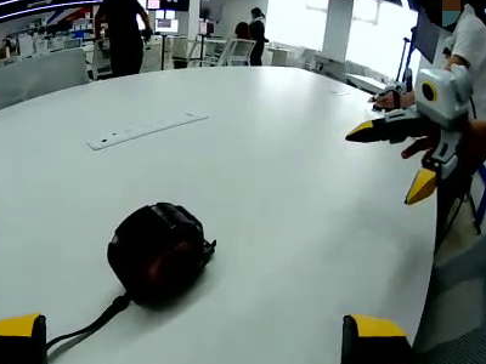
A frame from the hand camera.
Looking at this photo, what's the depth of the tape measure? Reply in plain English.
The tape measure sits 20.5 centimeters from the camera.
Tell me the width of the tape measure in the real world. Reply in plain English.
To fit around the tape measure, the fingers should spread 9.0 centimeters.
